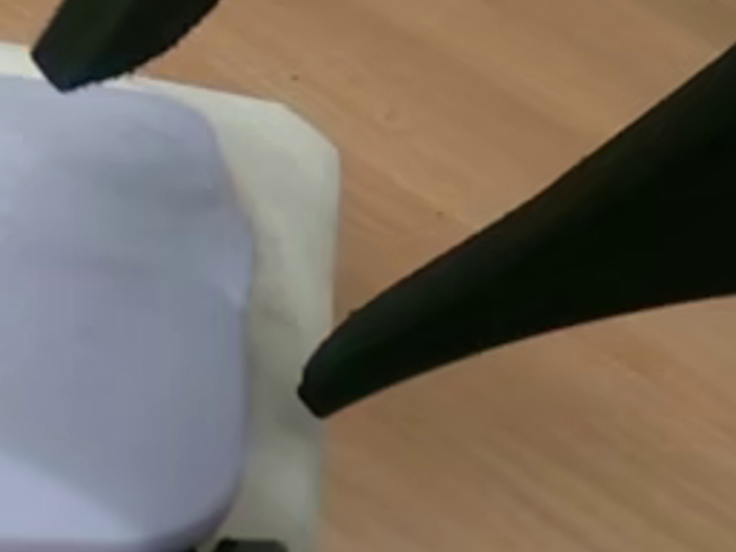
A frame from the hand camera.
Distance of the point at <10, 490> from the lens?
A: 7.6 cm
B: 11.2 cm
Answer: B
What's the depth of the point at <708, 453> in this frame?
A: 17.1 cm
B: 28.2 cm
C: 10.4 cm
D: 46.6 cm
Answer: B
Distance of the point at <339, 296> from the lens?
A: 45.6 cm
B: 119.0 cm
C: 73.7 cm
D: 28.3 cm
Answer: D
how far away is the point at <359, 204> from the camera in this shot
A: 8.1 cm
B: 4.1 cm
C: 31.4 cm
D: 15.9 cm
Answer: C
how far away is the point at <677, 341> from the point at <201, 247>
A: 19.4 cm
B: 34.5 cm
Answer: A
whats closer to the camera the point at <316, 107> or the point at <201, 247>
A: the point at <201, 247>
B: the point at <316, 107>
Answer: A
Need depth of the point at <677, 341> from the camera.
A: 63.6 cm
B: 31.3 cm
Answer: B
